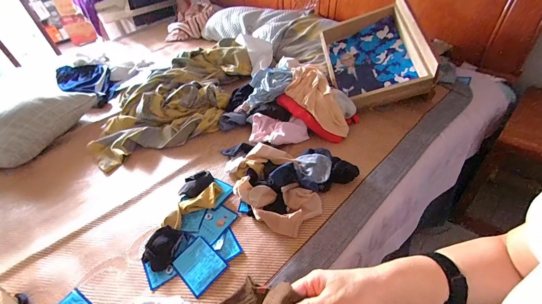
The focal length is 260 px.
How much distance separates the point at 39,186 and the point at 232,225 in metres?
0.645

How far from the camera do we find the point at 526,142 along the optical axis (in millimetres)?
827

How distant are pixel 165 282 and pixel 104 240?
0.211 m

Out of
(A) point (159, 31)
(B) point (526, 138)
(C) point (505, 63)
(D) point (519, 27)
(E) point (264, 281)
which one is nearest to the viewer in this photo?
(E) point (264, 281)

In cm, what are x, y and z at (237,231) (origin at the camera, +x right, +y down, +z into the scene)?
(-8.1, 19.2, 63.5)

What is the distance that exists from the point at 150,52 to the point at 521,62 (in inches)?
71.29

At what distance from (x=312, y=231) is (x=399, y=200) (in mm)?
248

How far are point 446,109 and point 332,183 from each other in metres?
0.489

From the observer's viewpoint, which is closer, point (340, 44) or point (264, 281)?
point (264, 281)

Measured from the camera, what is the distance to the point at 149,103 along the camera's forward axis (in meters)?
0.935

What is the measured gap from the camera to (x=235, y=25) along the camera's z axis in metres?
1.394

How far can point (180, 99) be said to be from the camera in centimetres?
93.3

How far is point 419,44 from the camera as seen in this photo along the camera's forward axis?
829 millimetres

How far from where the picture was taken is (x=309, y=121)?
0.813m

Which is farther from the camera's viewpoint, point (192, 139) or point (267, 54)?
point (267, 54)

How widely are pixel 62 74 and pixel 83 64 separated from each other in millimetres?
111

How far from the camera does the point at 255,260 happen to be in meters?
0.584

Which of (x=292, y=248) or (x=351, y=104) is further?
(x=351, y=104)

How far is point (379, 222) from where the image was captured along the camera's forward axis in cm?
65.7

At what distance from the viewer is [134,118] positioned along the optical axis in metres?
0.970

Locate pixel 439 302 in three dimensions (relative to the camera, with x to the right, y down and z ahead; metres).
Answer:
(0.215, 0.193, 0.338)

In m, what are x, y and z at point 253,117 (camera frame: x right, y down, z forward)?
(-0.057, -0.111, 0.853)

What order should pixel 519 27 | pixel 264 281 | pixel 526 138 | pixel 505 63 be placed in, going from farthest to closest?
pixel 505 63 > pixel 519 27 > pixel 526 138 > pixel 264 281
